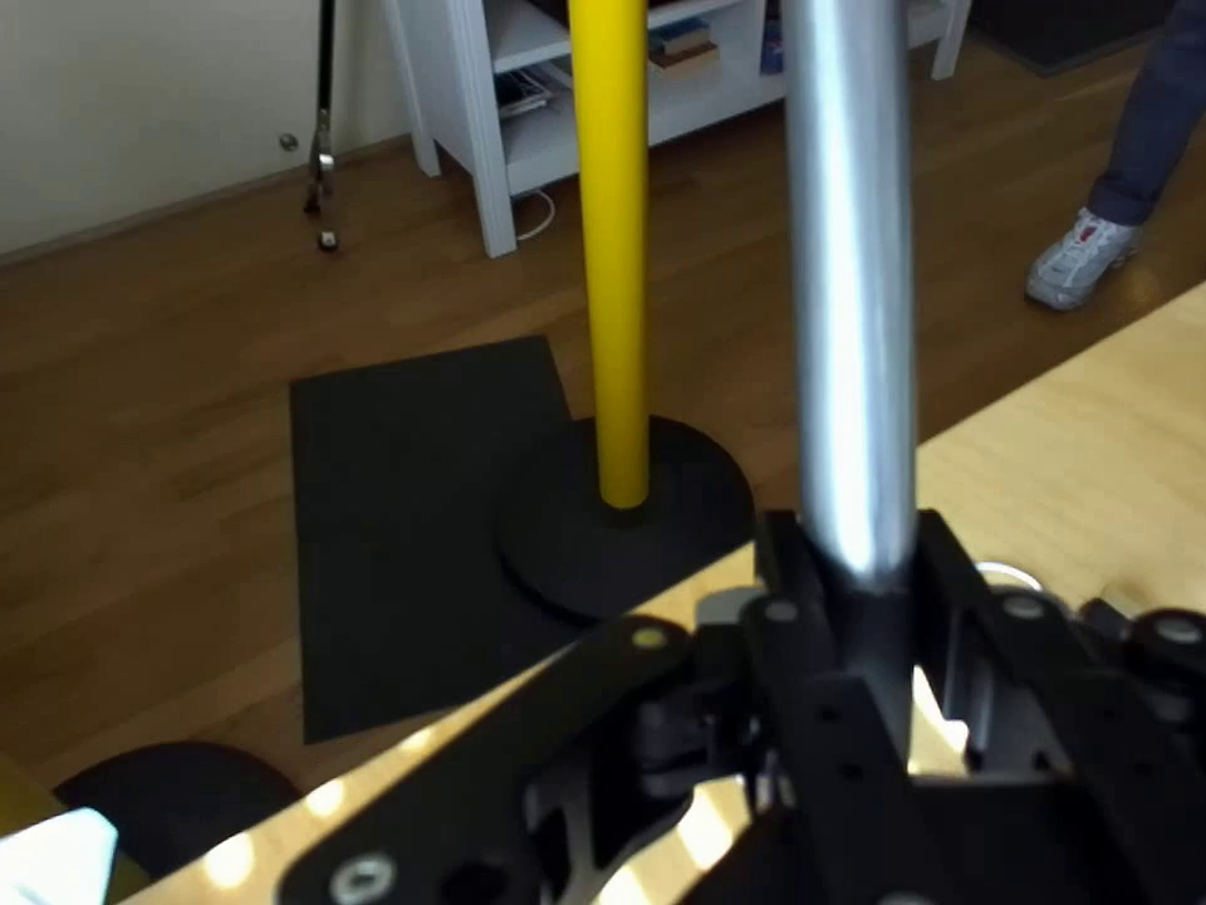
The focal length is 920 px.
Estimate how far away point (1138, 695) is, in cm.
10.1
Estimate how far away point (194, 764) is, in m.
1.006
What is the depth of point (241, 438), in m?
1.369
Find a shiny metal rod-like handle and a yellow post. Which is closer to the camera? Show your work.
Shiny metal rod-like handle: pixel (853, 277), depth ≈ 13.9 cm
Yellow post: pixel (614, 252), depth ≈ 88.2 cm
Depths: 13.9 < 88.2
Answer: shiny metal rod-like handle
